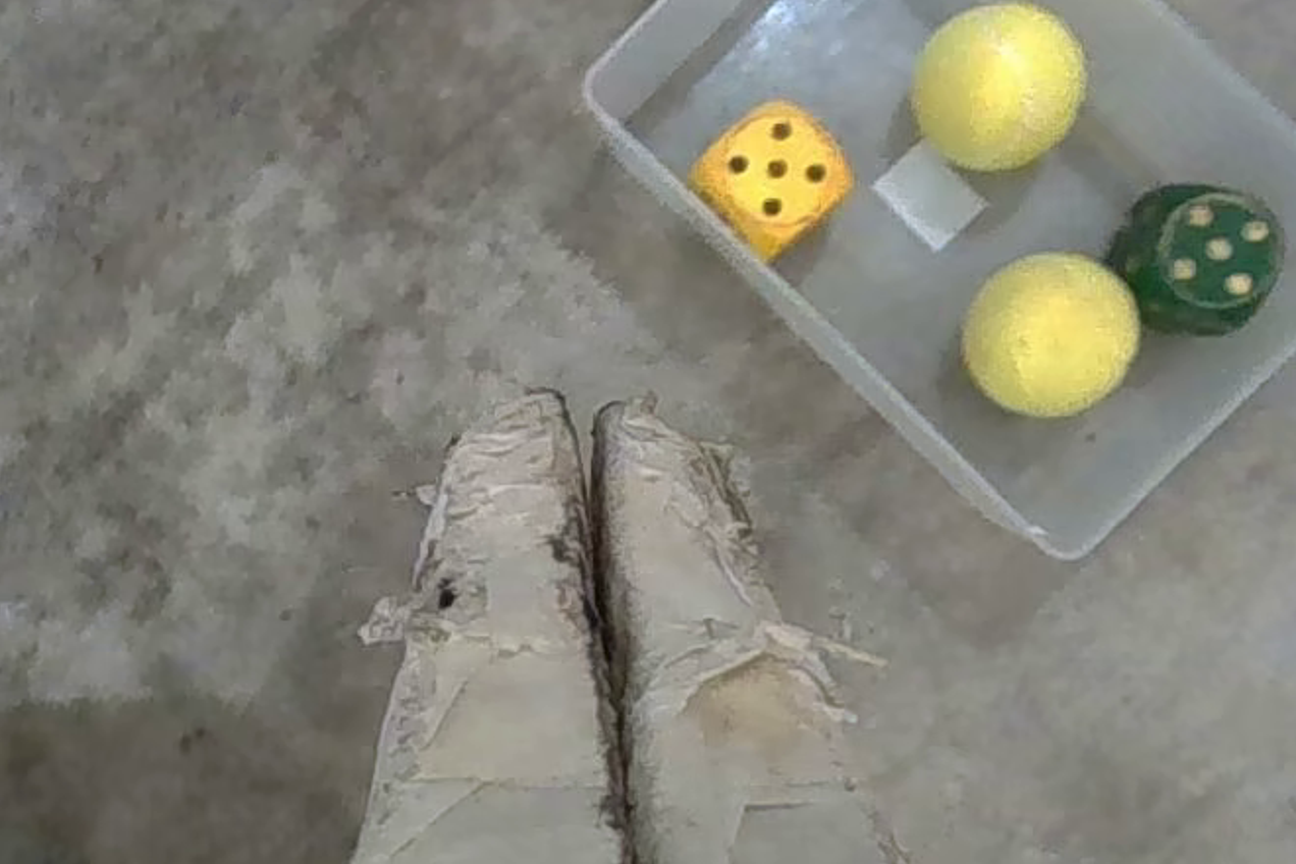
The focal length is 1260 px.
### If this image were projected onto a see-through screen, is the dark green die seen at (1196, 248) on the left or right for viewers on the projector's side?
right

### If the image is cropped to the columns between its left edge and the tennis ball seen at (1004, 65)'s center, is the yellow die seen at (768, 179)'s center inside the crop?
yes

### Placing cropped thumbnails of the tennis ball seen at (1004, 65) and the yellow die seen at (768, 179) side by side in their original left-to-right order, which would be at the left end, the tennis ball seen at (1004, 65) or the yellow die seen at (768, 179)?
the yellow die

### If the picture loses rows of pixels from its top, does the tennis ball seen at (1004, 65) outlast the dark green die seen at (1196, 248)?
no

